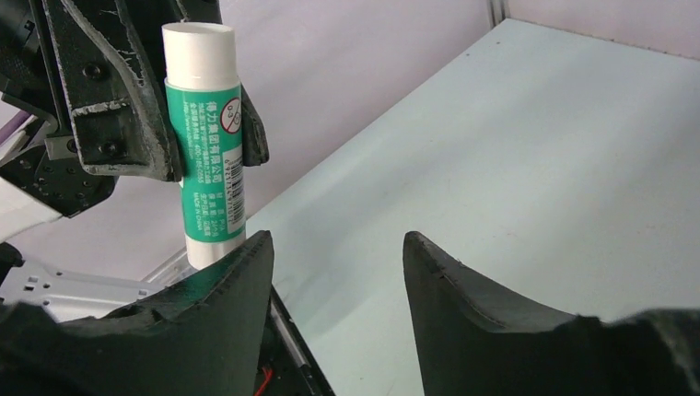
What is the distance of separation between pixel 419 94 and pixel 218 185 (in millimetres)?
730

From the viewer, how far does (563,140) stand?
593 millimetres

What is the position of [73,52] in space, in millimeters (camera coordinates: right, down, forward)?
(-98, -51, 135)

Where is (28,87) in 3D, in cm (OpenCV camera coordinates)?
(-18.3, -6.3, 21.7)

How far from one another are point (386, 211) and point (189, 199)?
0.532 m

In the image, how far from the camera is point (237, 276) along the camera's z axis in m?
0.100

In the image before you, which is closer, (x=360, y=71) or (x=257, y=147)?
(x=257, y=147)

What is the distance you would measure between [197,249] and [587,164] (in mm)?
576

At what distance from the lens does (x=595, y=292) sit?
448 mm

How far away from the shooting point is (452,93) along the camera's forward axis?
75.3cm

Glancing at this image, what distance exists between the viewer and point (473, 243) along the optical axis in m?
0.542

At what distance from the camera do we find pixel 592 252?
0.476 metres

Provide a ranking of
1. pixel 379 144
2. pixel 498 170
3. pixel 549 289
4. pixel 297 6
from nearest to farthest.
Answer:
1. pixel 549 289
2. pixel 498 170
3. pixel 297 6
4. pixel 379 144

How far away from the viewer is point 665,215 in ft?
1.552

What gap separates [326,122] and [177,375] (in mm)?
758

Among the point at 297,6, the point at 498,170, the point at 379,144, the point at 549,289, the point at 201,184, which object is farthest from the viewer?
the point at 379,144

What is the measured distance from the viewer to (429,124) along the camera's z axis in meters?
0.723

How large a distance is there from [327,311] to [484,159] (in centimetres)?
33.5

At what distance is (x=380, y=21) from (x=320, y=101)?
189mm

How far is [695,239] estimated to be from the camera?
445mm

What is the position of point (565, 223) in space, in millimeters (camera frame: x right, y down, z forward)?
(275, 32, 511)

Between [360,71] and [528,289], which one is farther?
[360,71]

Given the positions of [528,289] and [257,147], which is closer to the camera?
[257,147]
